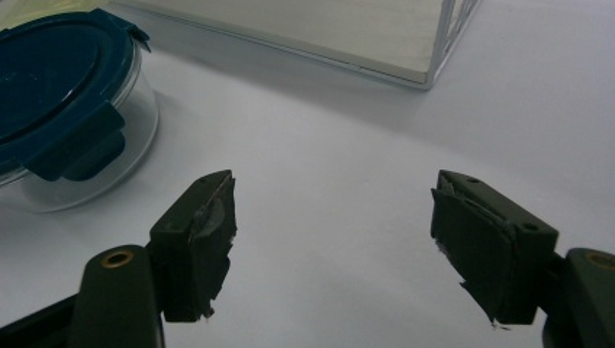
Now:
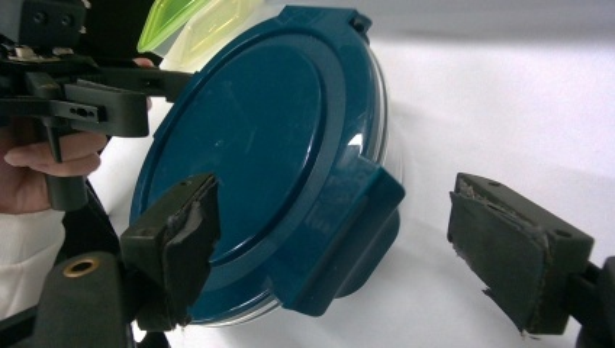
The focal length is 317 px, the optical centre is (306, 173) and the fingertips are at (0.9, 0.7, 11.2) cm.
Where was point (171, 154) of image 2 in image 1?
out of view
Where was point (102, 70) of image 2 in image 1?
out of view
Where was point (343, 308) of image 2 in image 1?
[78, 217]
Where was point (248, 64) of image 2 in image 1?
[54, 36]
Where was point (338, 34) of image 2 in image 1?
[120, 35]
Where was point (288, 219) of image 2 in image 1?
[44, 126]
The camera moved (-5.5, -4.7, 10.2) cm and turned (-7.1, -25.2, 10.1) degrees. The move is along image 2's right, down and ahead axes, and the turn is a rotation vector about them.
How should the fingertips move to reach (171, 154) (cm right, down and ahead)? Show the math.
Same point in image 1: out of view, so can't triangulate
Depth by eye ≈ 17.1 cm
Right of the camera = (x - centre x) × depth / focal length = (171 - 306) × 17.1 / 317 = -7.3 cm
Down from the camera = (y - centre y) × depth / focal length = (154 - 173) × 17.1 / 317 = -1.0 cm
From the fingertips = (right, down, depth) - fingertips = (-7.3, -1.0, 17.1) - (0.9, 0.7, 11.2) = (-8.2, -1.7, 5.9) cm
Between the fingers? no
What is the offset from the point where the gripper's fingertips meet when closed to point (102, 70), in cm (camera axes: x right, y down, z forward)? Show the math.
Same point in image 1: out of view, so can't triangulate
Depth by eye ≈ 21.8 cm
Right of the camera ≈ -14.3 cm
Down from the camera ≈ -7.2 cm
From the fingertips = (right, down, depth) - fingertips = (-14.3, -7.2, 21.8) - (0.9, 0.7, 11.2) = (-15.2, -7.9, 10.6) cm
Between the fingers? no
